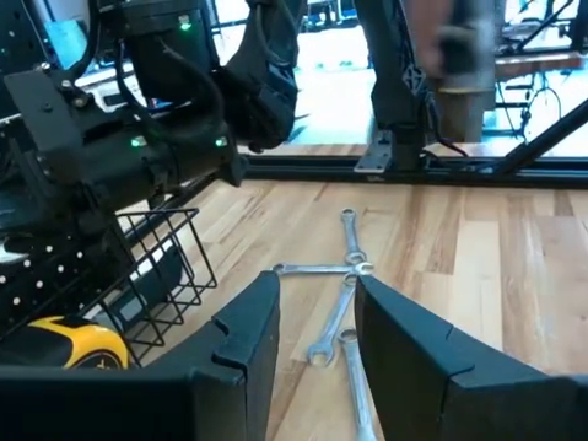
Between pixel 273,290 and pixel 273,35, the object deeper in the scene is pixel 273,35.
Straight-line distance, pixel 524,215 to pixel 160,159: 46.0 cm.
The estimated depth of pixel 516,251 from the camera is 45.8 cm.
Seen from the camera, pixel 524,215 lies at a depth of 51.7 cm.
Looking through the camera, pixel 160,159 is about 27.6 cm away.
Along the camera's viewing axis, pixel 81,404 is 3.4 cm out.
